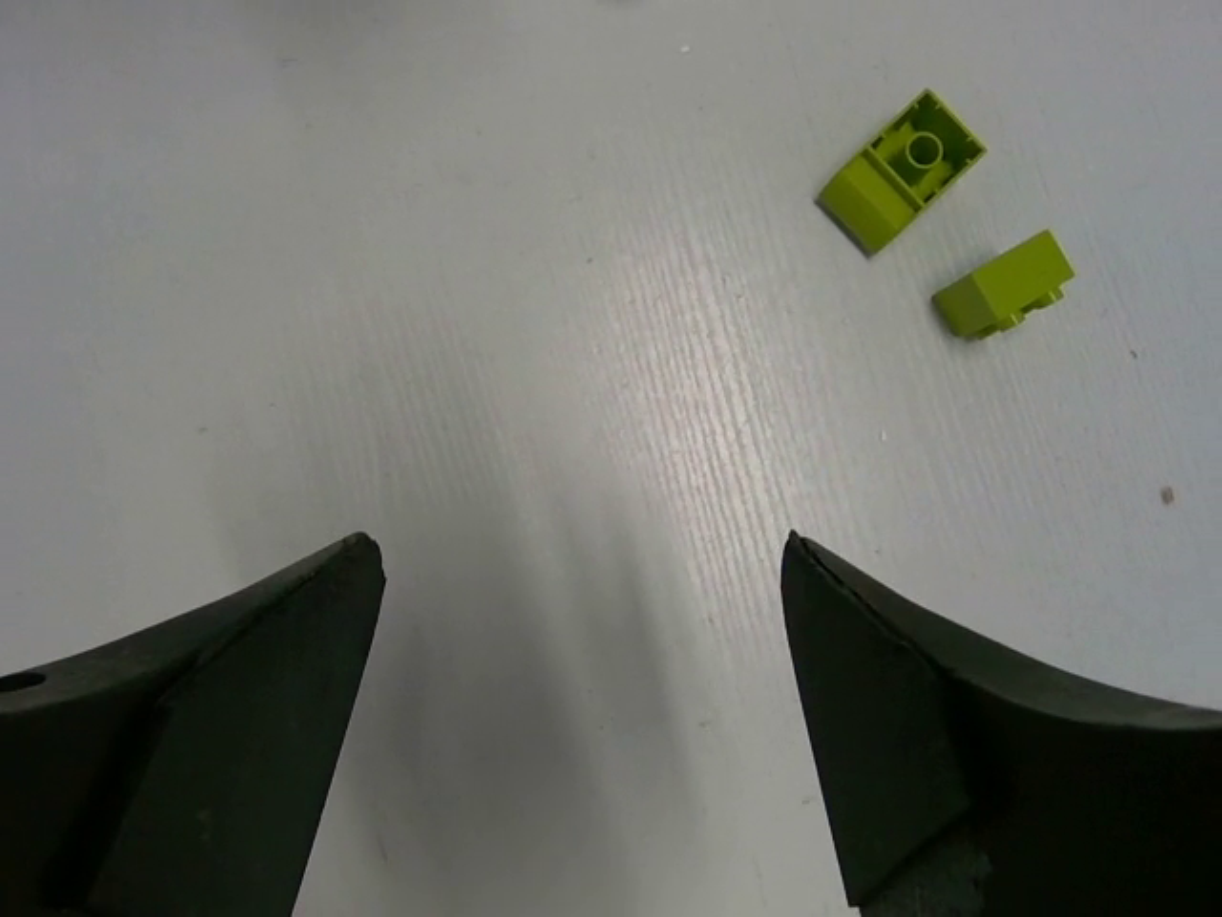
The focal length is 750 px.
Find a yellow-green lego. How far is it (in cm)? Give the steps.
Location: (923, 151)
Opposite edges: (871, 143), (929, 204)
Size in the image = √((929 − 871)² + (204 − 143)²) = 84 px
Actual size ≈ 3.1 cm
Depth = focal length × actual size ÷ size in the image = 750 × 3.1 ÷ 84 = 27.7 cm
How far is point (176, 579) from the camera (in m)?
0.28
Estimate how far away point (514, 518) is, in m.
0.28
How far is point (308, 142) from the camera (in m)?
0.28
